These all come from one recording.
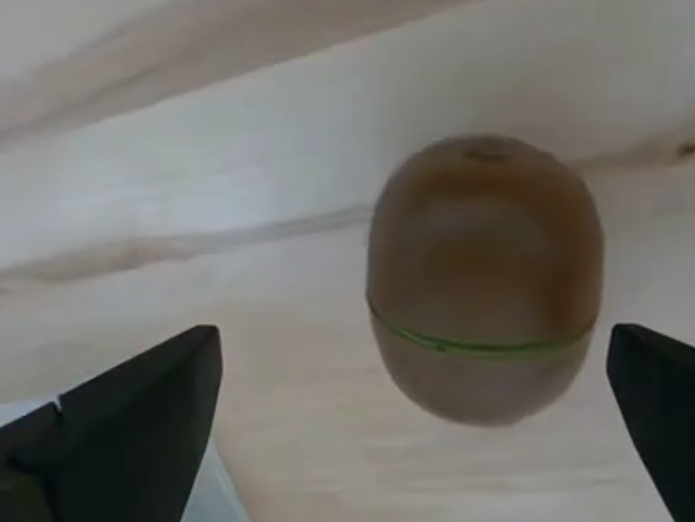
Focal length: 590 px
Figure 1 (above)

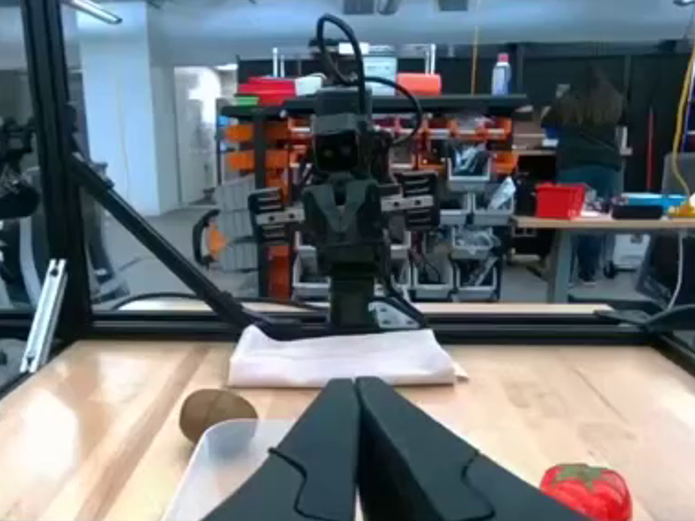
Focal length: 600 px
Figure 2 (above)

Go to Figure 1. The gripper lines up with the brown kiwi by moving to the right.
